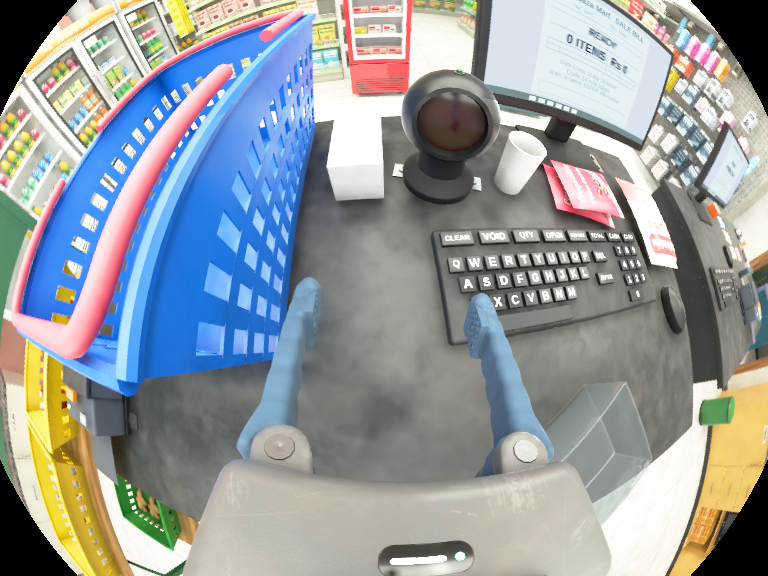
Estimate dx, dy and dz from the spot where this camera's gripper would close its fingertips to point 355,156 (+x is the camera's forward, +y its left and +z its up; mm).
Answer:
(111, 44, 178)

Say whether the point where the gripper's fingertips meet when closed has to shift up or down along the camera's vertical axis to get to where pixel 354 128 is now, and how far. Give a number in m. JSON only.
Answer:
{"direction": "up", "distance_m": 0.239}

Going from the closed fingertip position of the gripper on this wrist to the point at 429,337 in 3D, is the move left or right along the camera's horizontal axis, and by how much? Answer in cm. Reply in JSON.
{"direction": "right", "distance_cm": 4.4}

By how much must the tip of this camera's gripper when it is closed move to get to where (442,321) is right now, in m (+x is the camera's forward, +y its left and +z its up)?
(0.111, -0.060, -0.026)

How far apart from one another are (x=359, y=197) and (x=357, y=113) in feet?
0.461

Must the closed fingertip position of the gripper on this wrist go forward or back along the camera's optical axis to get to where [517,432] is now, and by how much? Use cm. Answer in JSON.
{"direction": "back", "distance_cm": 10.8}

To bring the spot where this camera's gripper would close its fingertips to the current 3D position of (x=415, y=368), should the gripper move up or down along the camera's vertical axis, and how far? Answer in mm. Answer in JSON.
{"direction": "down", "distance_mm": 76}

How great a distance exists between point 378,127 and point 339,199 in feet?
0.393

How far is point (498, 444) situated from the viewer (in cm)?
7.2

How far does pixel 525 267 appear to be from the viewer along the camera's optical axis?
0.935 ft

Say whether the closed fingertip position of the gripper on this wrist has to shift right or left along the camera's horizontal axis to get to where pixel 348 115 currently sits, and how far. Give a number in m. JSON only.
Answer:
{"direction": "left", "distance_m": 0.062}

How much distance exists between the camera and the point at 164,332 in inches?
3.04

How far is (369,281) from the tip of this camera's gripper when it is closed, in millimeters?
133

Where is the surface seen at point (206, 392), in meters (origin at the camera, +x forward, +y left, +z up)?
(0.257, 0.234, -0.138)

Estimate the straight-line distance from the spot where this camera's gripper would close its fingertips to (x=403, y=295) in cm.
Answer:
12.3

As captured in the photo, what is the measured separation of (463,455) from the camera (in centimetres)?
23.3

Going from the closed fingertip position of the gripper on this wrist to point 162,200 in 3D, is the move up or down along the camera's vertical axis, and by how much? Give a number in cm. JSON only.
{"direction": "up", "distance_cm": 4.9}

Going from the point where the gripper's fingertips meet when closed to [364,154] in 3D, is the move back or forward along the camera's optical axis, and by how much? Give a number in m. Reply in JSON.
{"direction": "forward", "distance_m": 0.112}

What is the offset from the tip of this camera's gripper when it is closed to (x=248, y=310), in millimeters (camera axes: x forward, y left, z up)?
(0, 113, -4)

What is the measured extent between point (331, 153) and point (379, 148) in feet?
0.204
